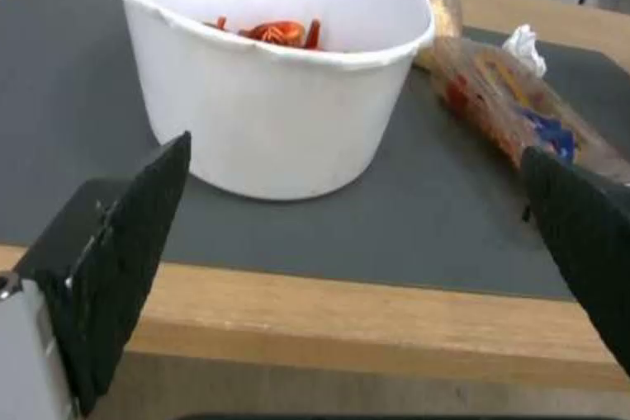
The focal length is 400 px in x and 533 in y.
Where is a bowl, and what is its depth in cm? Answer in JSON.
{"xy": [265, 61], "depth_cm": 21.0}
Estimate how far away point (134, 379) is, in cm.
102.0
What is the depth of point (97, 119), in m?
0.295
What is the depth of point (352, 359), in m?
0.222
